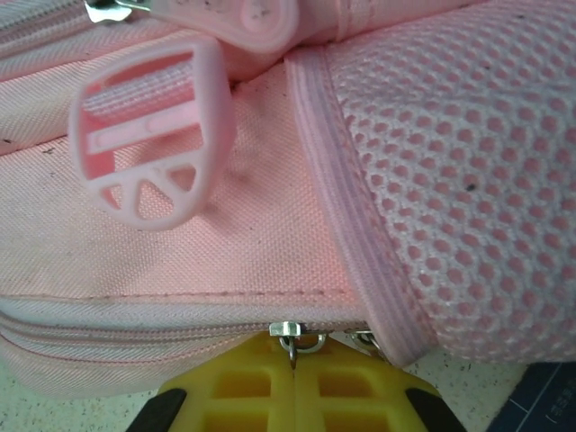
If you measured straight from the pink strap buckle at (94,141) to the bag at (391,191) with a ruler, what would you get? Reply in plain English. Looks like 5.9 centimeters.
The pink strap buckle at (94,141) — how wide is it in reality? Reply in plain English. My estimate is 3.3 centimeters.
